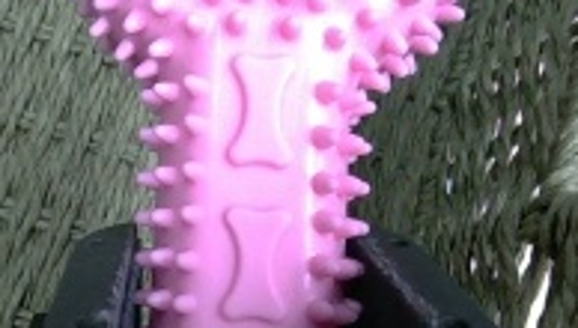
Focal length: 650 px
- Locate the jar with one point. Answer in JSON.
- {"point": null}
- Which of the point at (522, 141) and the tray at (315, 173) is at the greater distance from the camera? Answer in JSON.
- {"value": null}
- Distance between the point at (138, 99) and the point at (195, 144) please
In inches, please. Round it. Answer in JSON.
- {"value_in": 4}
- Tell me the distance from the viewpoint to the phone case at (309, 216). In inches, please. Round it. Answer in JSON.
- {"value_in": null}
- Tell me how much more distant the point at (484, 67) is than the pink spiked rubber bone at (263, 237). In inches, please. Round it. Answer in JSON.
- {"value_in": 4}
